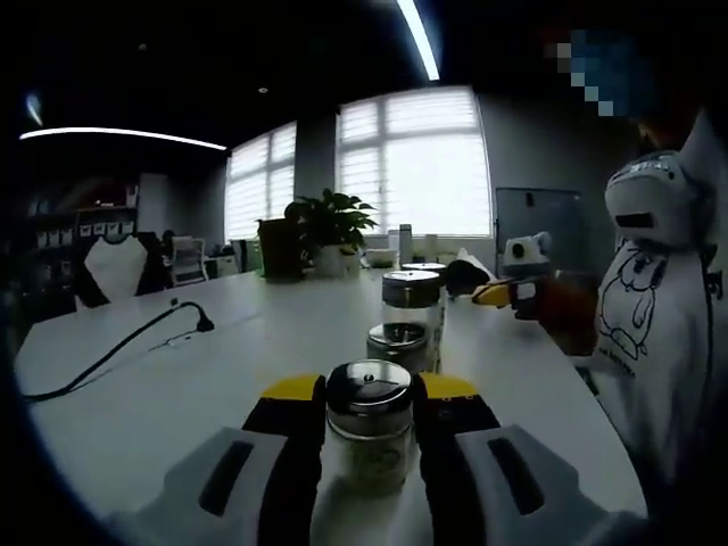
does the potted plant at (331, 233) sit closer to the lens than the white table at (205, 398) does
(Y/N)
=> N
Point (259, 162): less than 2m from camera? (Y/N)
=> N
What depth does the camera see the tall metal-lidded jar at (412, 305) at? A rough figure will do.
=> 0.2m
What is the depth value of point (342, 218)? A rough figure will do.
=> 1.0m
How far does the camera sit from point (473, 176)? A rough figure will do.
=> 2.2m
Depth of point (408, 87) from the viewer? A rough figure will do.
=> 2.2m
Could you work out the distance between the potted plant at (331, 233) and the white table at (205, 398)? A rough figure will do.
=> 0.8m
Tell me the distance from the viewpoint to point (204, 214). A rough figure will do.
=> 3.7m
